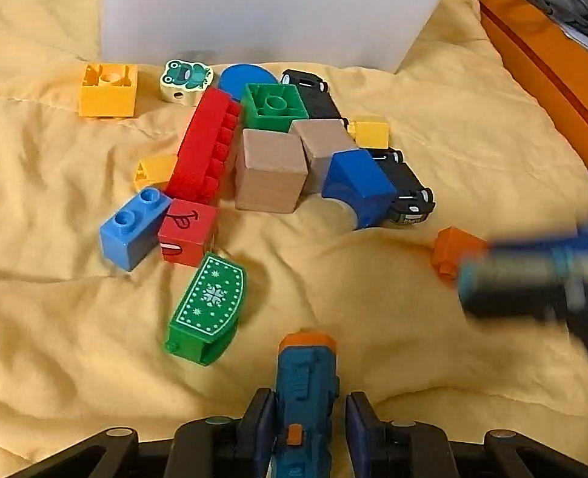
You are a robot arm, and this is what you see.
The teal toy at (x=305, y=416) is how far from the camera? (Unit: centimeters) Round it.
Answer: 13 centimeters
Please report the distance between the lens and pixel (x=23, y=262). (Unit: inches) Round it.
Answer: 7 inches
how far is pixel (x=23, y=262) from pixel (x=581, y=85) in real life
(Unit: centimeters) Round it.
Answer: 47 centimeters
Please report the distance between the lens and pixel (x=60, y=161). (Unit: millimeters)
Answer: 202 millimeters
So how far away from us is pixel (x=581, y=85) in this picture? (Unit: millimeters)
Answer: 366 millimeters
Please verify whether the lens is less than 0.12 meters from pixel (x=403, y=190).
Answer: no
